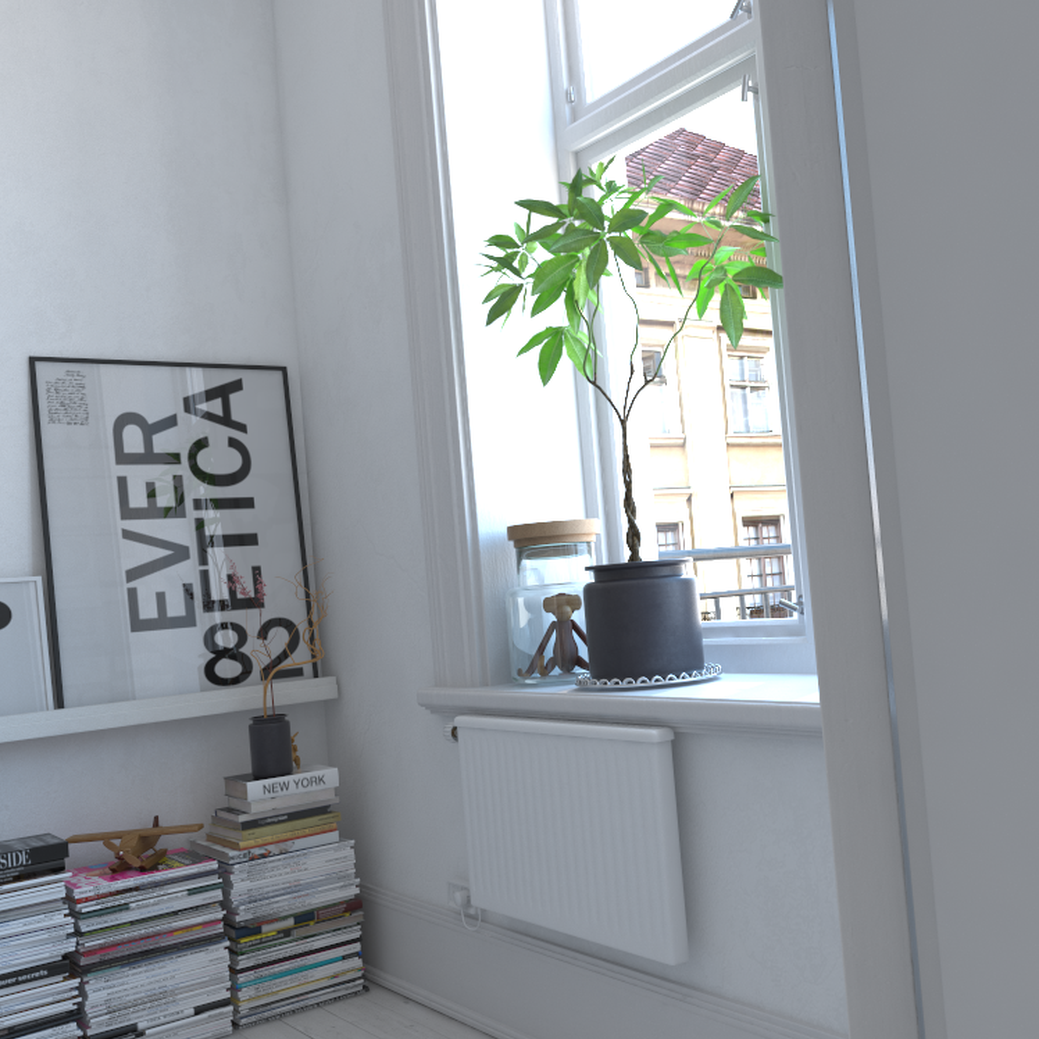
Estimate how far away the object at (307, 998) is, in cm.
300.7
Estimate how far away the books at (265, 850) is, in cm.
302.6
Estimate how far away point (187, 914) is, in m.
2.783
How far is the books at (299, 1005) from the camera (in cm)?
299.9
